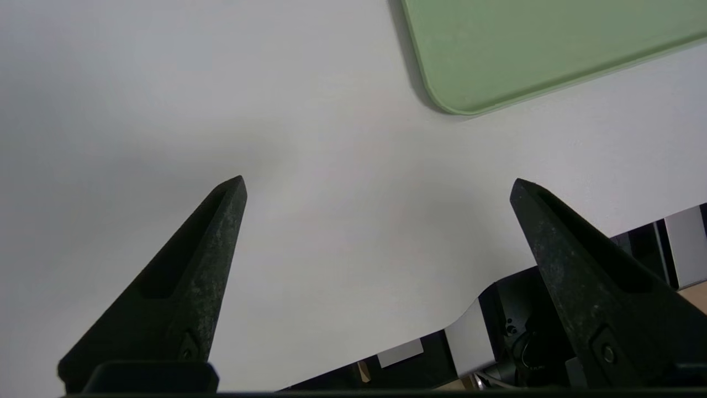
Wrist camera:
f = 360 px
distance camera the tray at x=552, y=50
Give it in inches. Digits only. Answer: 11.2
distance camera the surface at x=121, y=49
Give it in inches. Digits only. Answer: 9.8
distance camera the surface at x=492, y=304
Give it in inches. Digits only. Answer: 16.4
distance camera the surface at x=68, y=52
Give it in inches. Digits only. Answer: 9.7
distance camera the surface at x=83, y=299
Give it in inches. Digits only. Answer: 10.4
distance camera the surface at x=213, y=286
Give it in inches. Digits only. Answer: 3.8
